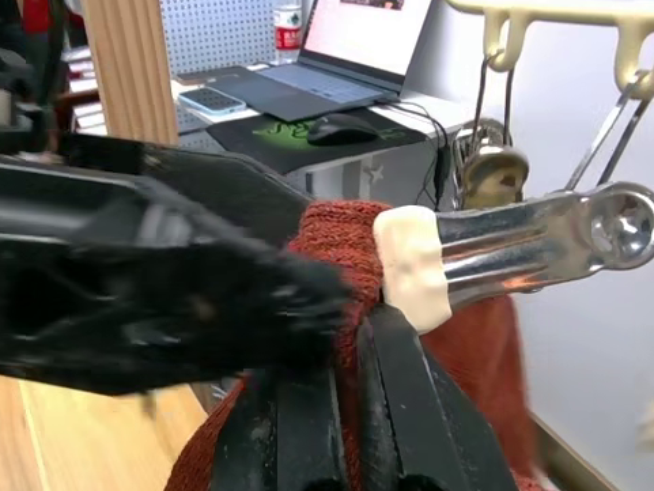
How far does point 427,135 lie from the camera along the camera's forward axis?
0.91m

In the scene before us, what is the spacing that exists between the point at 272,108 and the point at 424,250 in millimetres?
948

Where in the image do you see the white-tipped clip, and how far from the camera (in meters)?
[505,246], 0.109 meters

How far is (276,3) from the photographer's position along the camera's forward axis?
135.4cm

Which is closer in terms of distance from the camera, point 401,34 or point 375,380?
point 375,380

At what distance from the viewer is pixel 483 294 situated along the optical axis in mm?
106

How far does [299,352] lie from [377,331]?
0.50 inches

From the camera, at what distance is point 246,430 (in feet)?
0.22

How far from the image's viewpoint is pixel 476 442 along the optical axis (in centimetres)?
6.6

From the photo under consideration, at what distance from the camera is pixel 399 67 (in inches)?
41.76

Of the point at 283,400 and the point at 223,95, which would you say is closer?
the point at 283,400

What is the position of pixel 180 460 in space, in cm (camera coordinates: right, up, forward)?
(-2.4, -3.5, 8.3)

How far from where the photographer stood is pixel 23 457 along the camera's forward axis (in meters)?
0.31

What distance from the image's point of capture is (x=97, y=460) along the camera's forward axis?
0.31 metres

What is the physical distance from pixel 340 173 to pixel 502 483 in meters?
0.92

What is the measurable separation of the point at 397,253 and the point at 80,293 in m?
0.06

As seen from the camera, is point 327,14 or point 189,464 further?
point 327,14

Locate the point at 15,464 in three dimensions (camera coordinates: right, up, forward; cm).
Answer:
(-18.9, -13.3, 30.3)
